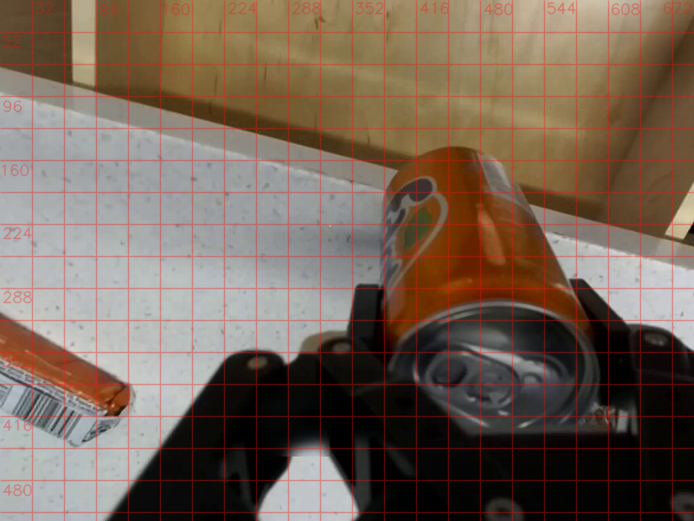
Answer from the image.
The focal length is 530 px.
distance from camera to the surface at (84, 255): 27.7 centimeters
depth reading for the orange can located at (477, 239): 14.2 centimeters
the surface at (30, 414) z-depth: 29.5 centimeters
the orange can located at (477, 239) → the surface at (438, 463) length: 7.6 centimeters
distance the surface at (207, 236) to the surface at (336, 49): 17.9 centimeters
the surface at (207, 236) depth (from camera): 26.7 centimeters
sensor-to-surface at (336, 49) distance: 36.9 centimeters
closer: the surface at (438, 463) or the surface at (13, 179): the surface at (438, 463)
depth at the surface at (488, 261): 13.3 centimeters
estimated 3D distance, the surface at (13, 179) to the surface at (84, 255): 4.7 centimeters
